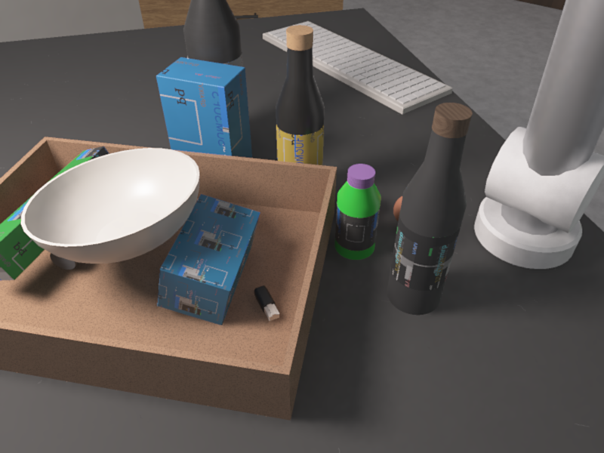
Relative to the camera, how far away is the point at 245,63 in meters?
1.042

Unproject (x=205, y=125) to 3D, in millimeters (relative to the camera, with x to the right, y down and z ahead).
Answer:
(-126, -132, 659)

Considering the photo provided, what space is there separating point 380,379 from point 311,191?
0.861 ft

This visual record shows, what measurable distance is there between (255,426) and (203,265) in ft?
0.532

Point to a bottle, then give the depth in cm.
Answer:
(300,103), 59.1 cm

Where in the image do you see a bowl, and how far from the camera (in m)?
(113, 205), 0.602 m

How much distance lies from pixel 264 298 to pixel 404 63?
27.23 inches

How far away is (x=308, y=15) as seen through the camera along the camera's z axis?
1.256 meters

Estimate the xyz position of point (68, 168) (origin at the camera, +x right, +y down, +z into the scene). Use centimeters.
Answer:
(-28.6, -7.1, 61.8)

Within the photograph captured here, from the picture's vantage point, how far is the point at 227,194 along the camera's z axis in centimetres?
68.6

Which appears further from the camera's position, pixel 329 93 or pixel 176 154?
pixel 329 93

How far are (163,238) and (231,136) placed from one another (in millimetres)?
212

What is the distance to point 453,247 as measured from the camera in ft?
1.631

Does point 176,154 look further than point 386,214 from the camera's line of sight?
No

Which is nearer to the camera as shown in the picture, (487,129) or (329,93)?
(487,129)

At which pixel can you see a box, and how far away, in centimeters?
(206, 107), 64.0 centimeters

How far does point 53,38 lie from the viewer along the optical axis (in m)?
1.147

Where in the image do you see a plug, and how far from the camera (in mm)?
(266, 302), 544 mm

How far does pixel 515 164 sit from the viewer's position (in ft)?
1.840

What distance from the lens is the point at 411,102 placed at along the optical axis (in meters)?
0.887

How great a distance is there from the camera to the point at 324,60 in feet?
3.329
